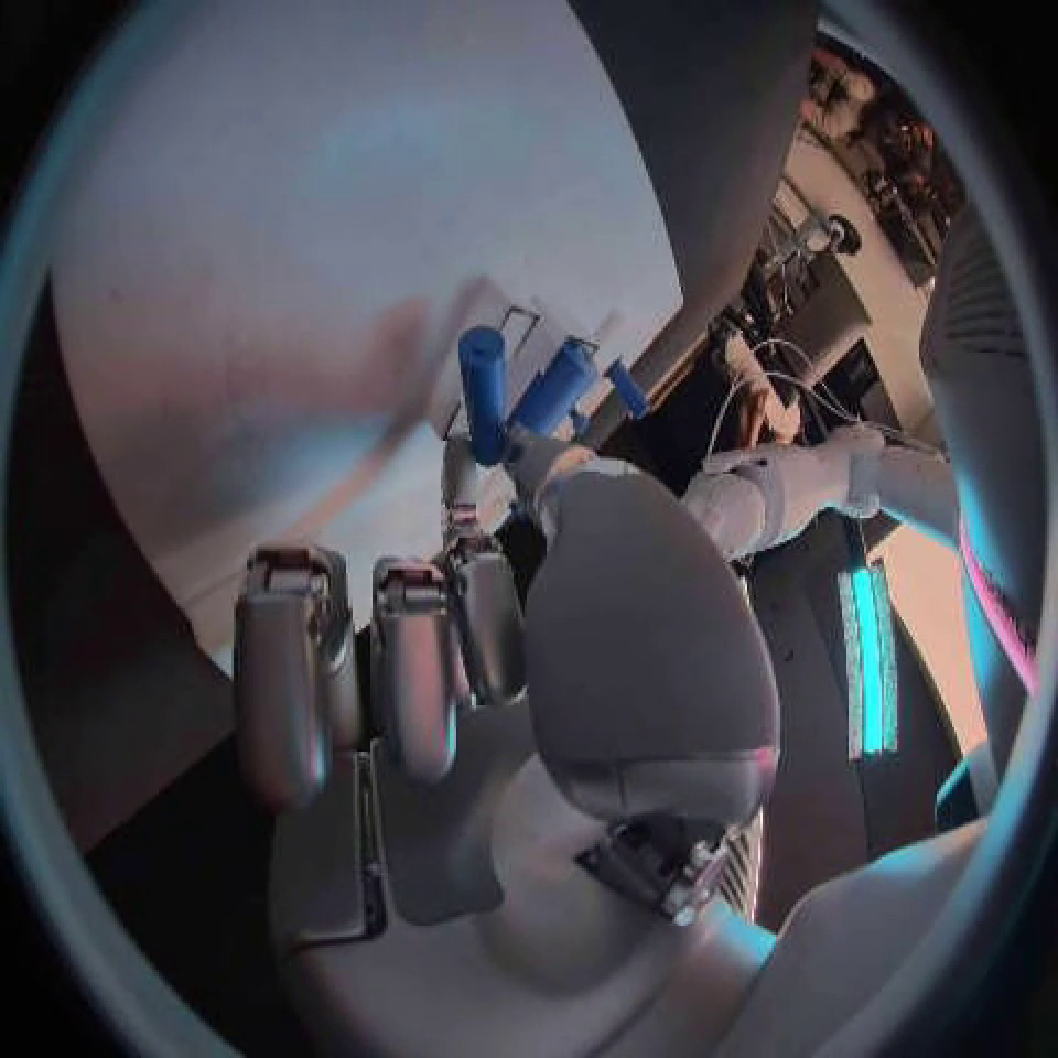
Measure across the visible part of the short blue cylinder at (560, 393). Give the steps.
Physical span ≈ 2.0 cm
Endpoints: (537, 375), (574, 404)
Span in pixels = sqrt((574 - 537)^2 + (404 - 375)^2) = 47 px
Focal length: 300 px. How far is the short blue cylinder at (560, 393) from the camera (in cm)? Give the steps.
Distance from the camera = focal length * physical span / span in pixels = 300 * 2.0 / 47 = 12.8 cm
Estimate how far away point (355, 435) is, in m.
0.10
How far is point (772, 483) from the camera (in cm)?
29.7
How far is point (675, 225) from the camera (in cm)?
12.8
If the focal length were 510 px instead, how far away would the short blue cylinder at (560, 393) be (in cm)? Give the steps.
Distance from the camera = focal length * physical span / span in pixels = 510 * 2.0 / 47 = 21.7 cm
